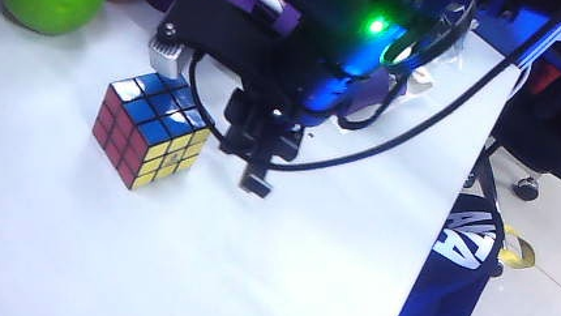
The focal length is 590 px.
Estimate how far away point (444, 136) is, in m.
0.63
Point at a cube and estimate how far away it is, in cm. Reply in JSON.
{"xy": [151, 133], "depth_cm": 39.6}
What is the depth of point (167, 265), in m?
0.41
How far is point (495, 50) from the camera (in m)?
0.79
